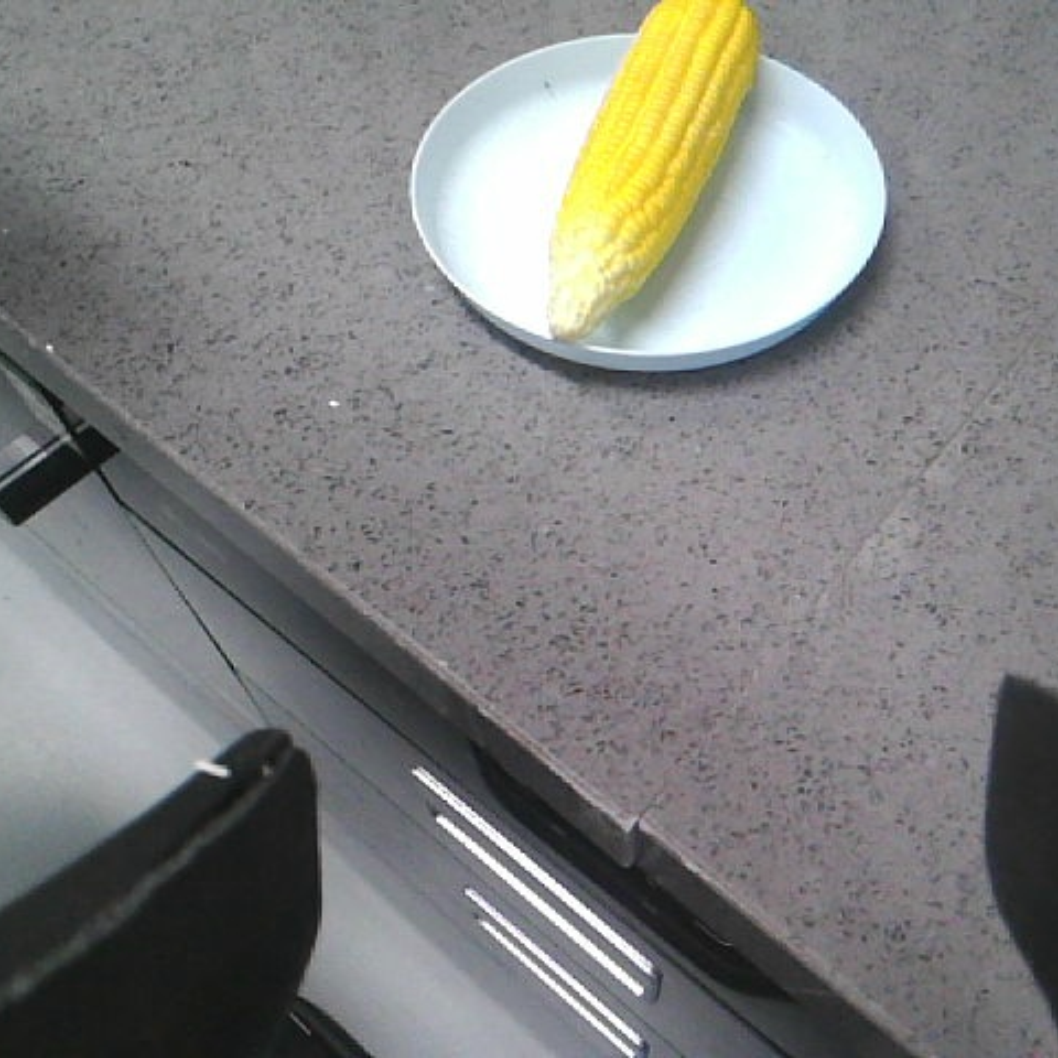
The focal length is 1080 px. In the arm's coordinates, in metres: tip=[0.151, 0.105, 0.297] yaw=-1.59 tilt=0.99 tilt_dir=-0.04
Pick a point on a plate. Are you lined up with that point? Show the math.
Plate: pixel (781, 232)
Spot straight below the gripper: below the image
Error right in the image ≈ 0.056 m
Error up in the image ≈ 0.298 m
Image right, in the arm's axes = (cos(yaw), sin(yaw)) = (cos(-1.59), sin(-1.59)) = (-0.019, -1.000)
Image up, in the arm's axes = (-sin(yaw), cos(yaw)) = (1.000, -0.019)
Move = error right * image right + error up * image up = 0.056 * (-0.019, -1.000) + 0.298 * (1.000, -0.019) = (0.297, -0.062) m
Goal = tip + move = (0.151, 0.105) + (0.297, -0.062) = (0.448, 0.043) m
Length of the move = sqrt(0.297^2 + (-0.062)^2) = 0.303 m
Lined up (within 0.02 m)? 0.303 >= 0.02, so no
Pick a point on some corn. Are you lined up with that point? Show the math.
Corn: pixel (662, 122)
Spot straight below the gripper: below the image
Error right in the image ≈ 0.008 m
Error up in the image ≈ 0.305 m
Image right, in the arm's axes = (cos(yaw), sin(yaw)) = (cos(-1.59), sin(-1.59)) = (-0.019, -1.000)
Image up, in the arm's axes = (-sin(yaw), cos(yaw)) = (1.000, -0.019)
Move = error right * image right + error up * image up = 0.008 * (-0.019, -1.000) + 0.305 * (1.000, -0.019) = (0.305, -0.014) m
Goal = tip + move = (0.151, 0.105) + (0.305, -0.014) = (0.456, 0.091) m
Length of the move = sqrt(0.305^2 + (-0.014)^2) = 0.305 m
Lined up (within 0.02 m)? 0.305 >= 0.02, so no
